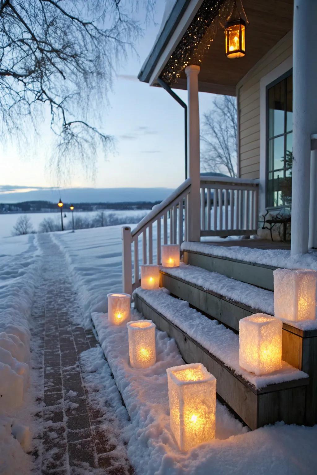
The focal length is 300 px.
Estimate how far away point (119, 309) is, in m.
3.225
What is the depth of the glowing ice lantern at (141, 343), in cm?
231.4
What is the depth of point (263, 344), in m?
1.554
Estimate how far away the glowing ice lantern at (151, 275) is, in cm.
363.7
